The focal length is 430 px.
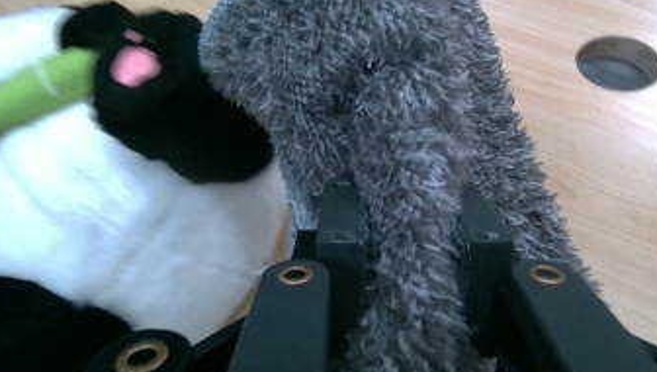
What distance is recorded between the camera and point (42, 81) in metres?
0.154

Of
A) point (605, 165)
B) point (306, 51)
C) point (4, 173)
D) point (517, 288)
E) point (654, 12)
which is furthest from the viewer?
point (654, 12)

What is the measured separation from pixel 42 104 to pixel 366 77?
0.404 ft

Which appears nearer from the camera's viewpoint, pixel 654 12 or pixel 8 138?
pixel 8 138

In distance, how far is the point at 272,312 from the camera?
0.210 ft

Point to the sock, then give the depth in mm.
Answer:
[388, 94], 93 mm

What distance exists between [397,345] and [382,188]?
0.101 feet

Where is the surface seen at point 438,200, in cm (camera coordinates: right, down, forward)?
(2.2, 0.3, 8.4)

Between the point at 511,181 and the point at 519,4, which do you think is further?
the point at 519,4

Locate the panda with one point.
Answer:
(94, 202)

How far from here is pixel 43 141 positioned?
0.498ft

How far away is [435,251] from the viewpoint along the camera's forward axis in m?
0.080

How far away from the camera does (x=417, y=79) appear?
93mm

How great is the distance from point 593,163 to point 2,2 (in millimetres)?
541

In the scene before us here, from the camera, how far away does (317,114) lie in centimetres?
9.9

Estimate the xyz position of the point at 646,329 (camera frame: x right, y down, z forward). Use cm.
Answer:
(14.0, 6.3, 17.5)

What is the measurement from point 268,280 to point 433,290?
3.0cm

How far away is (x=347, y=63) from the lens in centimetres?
9.5

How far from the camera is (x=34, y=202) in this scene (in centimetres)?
14.7
